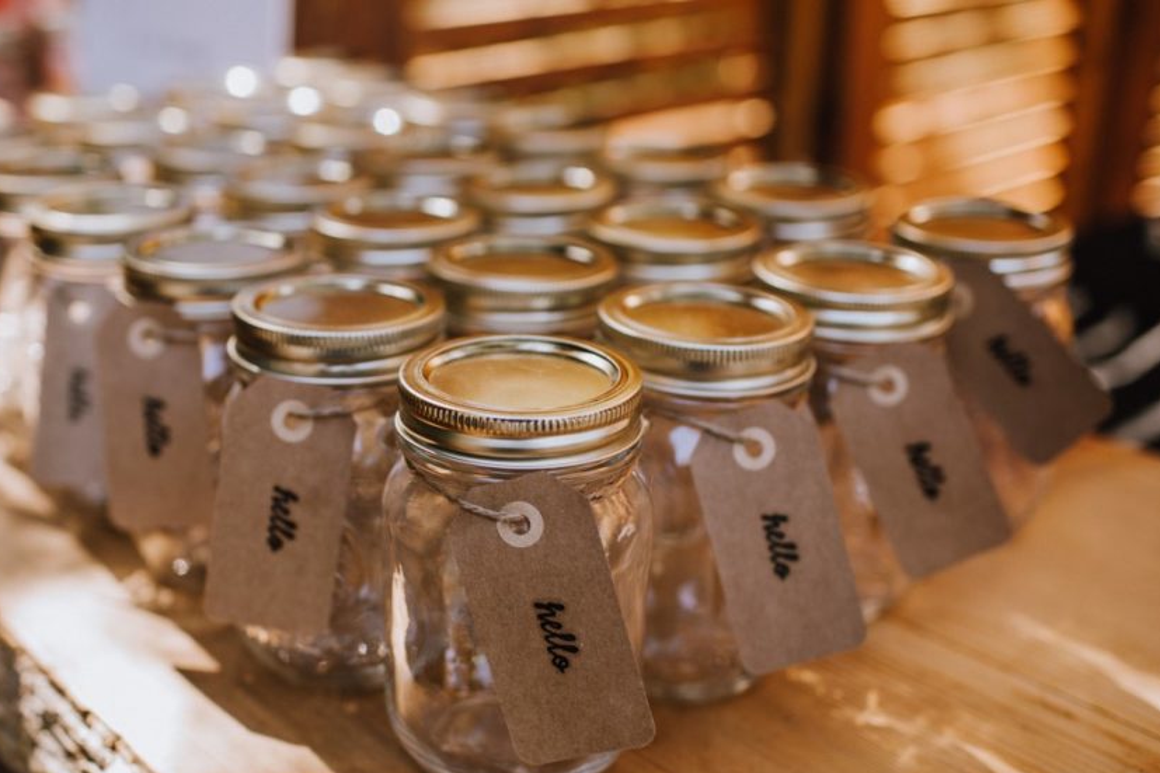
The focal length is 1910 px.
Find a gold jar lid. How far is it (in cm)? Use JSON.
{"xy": [522, 403], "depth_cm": 54.5}
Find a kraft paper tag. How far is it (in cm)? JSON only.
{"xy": [550, 622], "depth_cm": 53.7}
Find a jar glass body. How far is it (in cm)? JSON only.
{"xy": [449, 643], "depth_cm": 57.3}
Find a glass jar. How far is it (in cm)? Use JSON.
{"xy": [424, 491], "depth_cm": 56.2}
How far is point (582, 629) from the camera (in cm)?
53.8
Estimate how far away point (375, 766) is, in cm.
58.8
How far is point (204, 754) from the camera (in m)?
0.593
